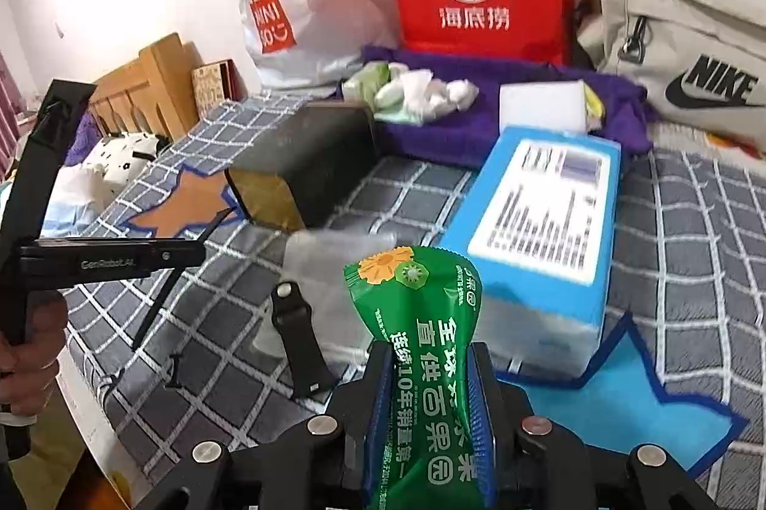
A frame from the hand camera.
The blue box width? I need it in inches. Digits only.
3.5
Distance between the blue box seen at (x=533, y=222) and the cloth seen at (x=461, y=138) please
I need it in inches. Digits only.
5.6
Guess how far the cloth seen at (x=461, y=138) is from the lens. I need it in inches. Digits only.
12.2
